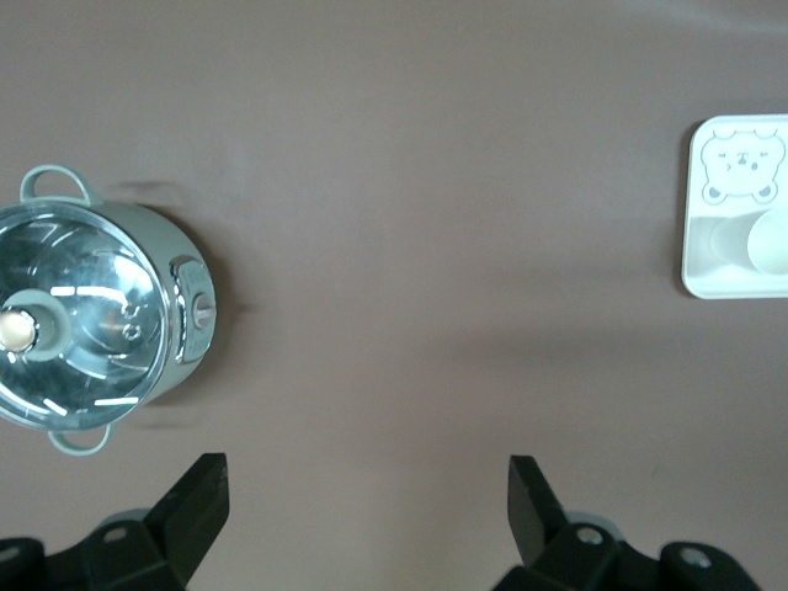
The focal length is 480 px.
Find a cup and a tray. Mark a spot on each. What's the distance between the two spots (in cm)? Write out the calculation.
Cup: pixel (768, 240), depth ≈ 51.4 cm
Tray: pixel (704, 253), depth ≈ 59.7 cm
Offset across the image ≈ 1.7 cm
Depth offset = 59.7 - 51.4 = 8.3 cm
Total distance = sqrt(offset across the image^2 + depth offset^2) = sqrt(1.7^2 + 8.3^2) = 8.5 cm
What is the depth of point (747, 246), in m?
0.516
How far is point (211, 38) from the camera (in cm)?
57.6
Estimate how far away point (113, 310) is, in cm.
56.1
